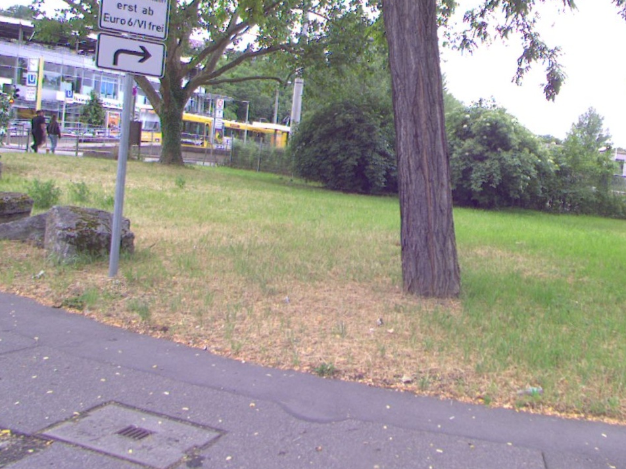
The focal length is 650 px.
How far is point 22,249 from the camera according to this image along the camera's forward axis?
7889 millimetres

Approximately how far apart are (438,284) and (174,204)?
7.93 metres

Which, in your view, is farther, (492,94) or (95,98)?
(95,98)

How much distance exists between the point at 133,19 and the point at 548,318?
15.8ft

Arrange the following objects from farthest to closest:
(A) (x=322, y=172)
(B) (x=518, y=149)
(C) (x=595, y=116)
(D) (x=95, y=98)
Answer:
(D) (x=95, y=98) → (C) (x=595, y=116) → (A) (x=322, y=172) → (B) (x=518, y=149)

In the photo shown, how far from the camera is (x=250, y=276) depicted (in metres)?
6.97

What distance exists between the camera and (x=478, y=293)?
21.8ft

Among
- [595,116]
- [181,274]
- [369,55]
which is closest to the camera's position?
[181,274]

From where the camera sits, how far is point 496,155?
22548 millimetres

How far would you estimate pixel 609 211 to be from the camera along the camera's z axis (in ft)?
90.6

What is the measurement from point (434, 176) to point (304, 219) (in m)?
6.54

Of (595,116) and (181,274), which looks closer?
(181,274)

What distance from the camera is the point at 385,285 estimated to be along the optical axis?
7219mm

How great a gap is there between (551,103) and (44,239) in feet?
25.9

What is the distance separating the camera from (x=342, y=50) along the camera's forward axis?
2667cm

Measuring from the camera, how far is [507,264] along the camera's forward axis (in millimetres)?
9564

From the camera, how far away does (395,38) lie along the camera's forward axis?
627cm

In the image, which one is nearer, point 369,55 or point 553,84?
point 553,84

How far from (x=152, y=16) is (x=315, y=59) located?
17.5 m

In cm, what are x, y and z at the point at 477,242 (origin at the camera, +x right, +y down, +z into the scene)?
(293, 15, 1133)

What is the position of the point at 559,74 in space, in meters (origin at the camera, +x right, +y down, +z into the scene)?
(4.12, -2.59, 10.30)

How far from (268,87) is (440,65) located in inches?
1042

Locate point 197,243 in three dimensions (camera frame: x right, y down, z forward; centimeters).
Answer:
(-147, 10, 889)
